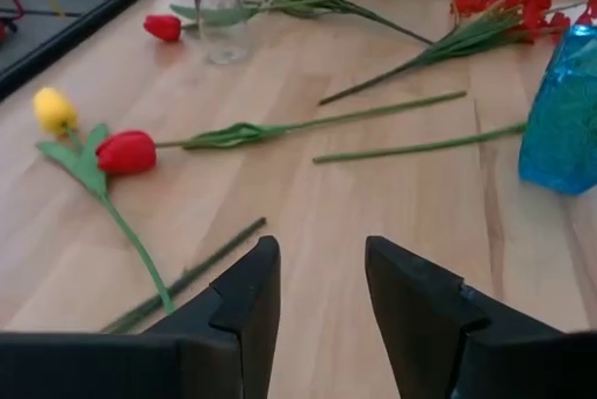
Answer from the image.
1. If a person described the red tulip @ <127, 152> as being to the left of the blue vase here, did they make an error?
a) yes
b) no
b)
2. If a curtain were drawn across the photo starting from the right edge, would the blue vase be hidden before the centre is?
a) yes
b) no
a)
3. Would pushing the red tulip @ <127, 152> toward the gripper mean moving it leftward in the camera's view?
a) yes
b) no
b)
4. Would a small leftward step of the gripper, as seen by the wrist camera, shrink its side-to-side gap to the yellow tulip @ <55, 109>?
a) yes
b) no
a)
